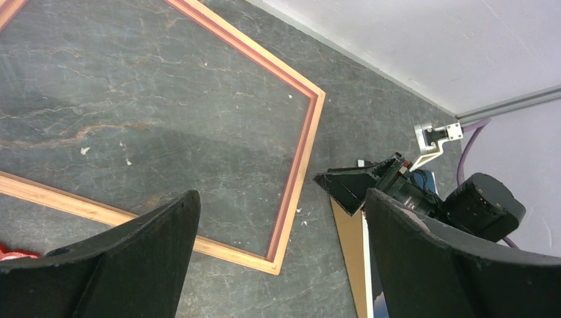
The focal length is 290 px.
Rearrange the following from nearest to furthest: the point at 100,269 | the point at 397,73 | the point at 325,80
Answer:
the point at 100,269 < the point at 325,80 < the point at 397,73

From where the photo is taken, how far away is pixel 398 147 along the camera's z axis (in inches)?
26.72

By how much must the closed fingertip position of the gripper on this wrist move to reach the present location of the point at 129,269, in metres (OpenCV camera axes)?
(-0.042, 0.013, -0.068)

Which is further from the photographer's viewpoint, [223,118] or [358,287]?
[358,287]

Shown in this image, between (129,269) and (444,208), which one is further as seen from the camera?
(444,208)

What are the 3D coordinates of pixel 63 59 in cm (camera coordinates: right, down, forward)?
(-26.2, -11.9, 33.4)

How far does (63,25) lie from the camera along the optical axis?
0.341 metres

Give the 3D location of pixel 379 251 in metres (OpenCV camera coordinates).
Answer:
(0.042, 0.040, 0.126)

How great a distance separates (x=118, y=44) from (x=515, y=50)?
0.765 meters

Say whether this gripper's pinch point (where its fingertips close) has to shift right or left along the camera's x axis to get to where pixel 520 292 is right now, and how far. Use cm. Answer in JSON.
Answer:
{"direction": "right", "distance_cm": 4.6}

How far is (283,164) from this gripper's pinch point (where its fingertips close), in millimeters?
335

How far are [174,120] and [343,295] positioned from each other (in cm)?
40.7

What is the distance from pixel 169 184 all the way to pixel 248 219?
0.125m

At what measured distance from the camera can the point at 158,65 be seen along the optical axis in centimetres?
39.6

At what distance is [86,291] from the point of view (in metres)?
0.064

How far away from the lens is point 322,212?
1.685 ft

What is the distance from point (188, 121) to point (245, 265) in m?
0.223

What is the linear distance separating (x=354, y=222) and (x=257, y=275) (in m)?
0.222

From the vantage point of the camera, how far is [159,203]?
0.366 metres

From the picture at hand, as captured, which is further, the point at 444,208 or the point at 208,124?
the point at 208,124

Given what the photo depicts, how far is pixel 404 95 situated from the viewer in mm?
735

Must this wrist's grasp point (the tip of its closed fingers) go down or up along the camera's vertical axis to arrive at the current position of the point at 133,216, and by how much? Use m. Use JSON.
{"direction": "down", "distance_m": 0.050}

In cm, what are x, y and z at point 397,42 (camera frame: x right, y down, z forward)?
(24.7, -25.6, 62.3)

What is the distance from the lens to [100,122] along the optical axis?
0.344 m

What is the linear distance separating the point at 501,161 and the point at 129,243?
98.1cm

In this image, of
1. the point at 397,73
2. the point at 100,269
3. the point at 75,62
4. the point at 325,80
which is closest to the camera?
the point at 100,269

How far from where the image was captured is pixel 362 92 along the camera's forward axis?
0.639 meters
